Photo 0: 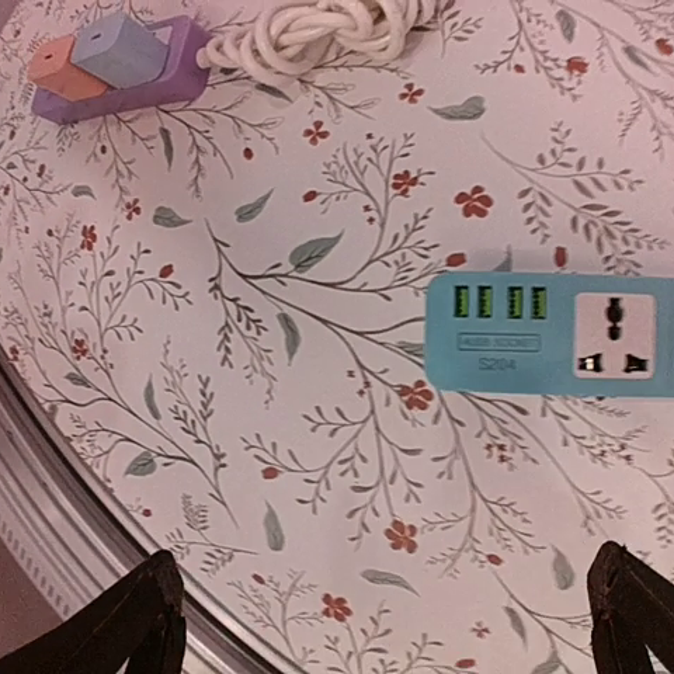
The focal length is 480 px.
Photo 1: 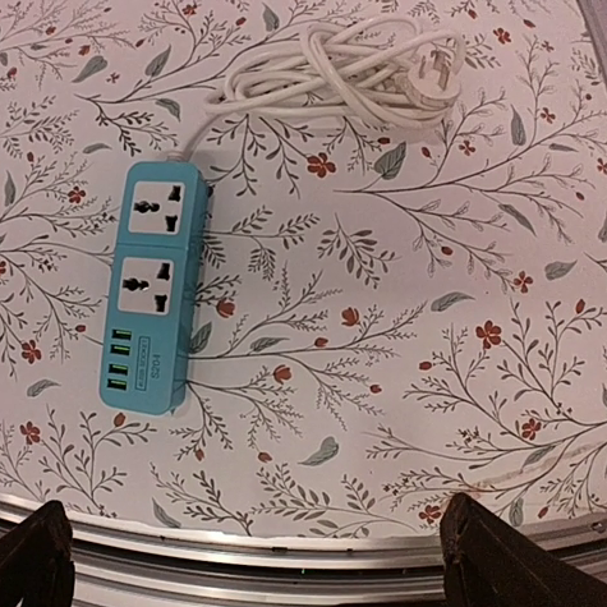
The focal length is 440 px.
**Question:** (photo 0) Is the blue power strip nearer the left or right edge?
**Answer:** Right.

